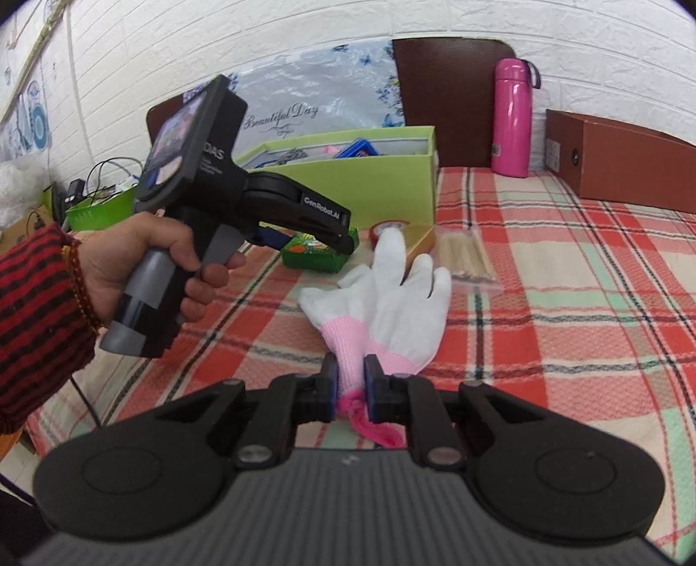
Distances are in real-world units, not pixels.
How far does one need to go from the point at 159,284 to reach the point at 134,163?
85.5cm

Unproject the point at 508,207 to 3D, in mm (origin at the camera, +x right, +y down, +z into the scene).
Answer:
(201, -93, 365)

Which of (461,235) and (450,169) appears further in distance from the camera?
(450,169)

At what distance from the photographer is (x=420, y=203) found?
1.104 ft

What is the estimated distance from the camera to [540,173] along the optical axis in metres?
0.457

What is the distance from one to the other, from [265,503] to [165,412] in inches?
1.61

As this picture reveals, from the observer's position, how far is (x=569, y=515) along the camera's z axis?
0.105ft

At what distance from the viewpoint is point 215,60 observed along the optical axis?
546 millimetres

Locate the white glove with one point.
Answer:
[392,301]

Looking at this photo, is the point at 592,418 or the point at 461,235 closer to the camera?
the point at 592,418

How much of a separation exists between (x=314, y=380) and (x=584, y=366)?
176mm

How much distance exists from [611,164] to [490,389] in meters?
0.428

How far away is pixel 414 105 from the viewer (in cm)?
49.9

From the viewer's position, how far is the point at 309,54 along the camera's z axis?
0.489 meters

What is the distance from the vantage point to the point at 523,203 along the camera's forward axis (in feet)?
1.201

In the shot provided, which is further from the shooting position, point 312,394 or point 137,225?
point 137,225

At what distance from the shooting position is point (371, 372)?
11.2 cm

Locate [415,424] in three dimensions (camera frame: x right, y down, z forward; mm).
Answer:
(15, 33, 68)
